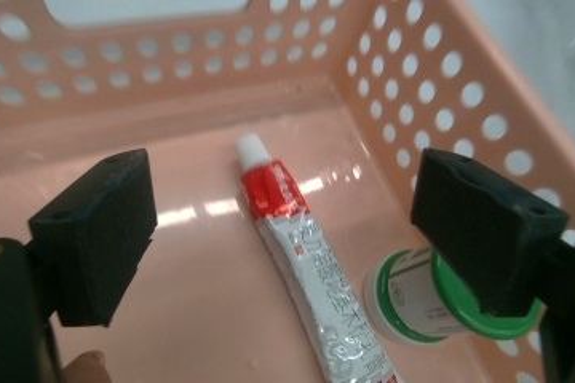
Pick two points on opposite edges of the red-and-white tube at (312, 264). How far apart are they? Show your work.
Physical size ≈ 2.3 cm
Edges: (284, 280), (332, 254)
Size in the image = sqrt((332 - 284)^2 + (280 - 254)^2) = 55 px
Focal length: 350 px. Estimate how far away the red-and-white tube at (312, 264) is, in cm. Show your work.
Distance from the camera = focal length * physical size / size in the image = 350 * 2.3 / 55 = 14.6 cm
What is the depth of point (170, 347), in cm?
13.9
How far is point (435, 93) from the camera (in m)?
0.14
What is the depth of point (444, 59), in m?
0.14
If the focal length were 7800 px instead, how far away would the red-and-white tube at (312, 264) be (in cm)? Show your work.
Distance from the camera = focal length * physical size / size in the image = 7800 * 2.3 / 55 = 326.2 cm
